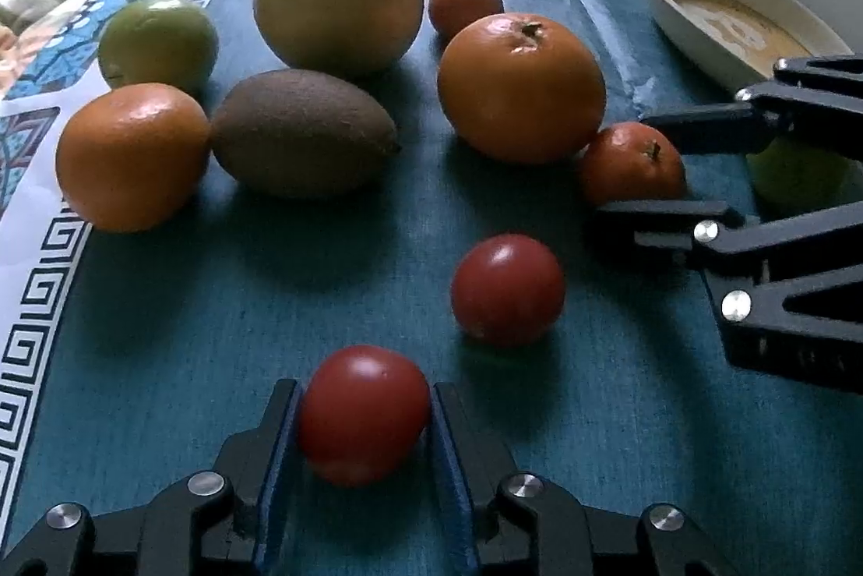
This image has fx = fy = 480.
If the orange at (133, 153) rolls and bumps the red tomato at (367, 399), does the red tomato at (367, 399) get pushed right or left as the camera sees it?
Right

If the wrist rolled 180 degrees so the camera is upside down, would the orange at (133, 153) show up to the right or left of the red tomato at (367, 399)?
Right

